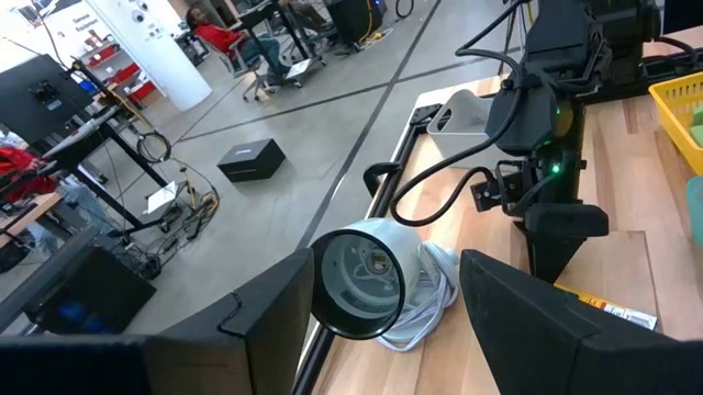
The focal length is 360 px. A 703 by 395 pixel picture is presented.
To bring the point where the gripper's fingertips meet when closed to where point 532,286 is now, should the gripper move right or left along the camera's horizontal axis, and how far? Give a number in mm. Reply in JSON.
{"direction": "right", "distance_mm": 29}

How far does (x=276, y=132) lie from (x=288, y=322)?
353.2 cm

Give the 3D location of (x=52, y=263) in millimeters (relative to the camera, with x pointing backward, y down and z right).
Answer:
(-2009, 359, -1726)

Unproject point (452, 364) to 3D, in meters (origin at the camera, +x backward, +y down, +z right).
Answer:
(-0.399, 0.185, 0.110)

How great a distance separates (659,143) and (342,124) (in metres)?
2.579

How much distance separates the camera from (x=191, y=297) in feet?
7.213

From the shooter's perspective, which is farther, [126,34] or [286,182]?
[126,34]

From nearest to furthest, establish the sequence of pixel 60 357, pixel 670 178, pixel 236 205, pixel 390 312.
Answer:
1. pixel 60 357
2. pixel 390 312
3. pixel 670 178
4. pixel 236 205

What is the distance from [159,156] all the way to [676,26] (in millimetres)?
3721

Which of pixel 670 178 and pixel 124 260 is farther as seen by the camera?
pixel 124 260

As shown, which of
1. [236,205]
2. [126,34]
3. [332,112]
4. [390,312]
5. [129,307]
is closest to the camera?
[390,312]

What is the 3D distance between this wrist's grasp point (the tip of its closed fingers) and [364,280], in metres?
0.290

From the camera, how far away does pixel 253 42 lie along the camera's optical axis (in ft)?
12.657

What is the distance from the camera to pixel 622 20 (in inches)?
19.16

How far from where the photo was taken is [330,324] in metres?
0.367

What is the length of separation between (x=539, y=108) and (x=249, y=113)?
4.207 m

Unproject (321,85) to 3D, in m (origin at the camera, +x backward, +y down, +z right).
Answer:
(-3.861, -1.262, -0.360)

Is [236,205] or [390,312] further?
[236,205]

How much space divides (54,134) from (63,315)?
1266 mm

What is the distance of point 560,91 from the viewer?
325 mm

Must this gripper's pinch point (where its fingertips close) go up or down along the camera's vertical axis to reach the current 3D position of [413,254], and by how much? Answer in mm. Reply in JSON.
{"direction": "down", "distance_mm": 38}

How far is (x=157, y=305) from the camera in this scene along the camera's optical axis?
231.0 centimetres

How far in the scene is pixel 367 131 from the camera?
267.6 cm

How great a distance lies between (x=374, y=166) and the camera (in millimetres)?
686

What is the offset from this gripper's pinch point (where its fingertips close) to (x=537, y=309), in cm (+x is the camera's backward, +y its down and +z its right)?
(4.1, 0.2, 2.5)

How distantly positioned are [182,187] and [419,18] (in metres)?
3.101

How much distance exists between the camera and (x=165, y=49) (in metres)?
4.454
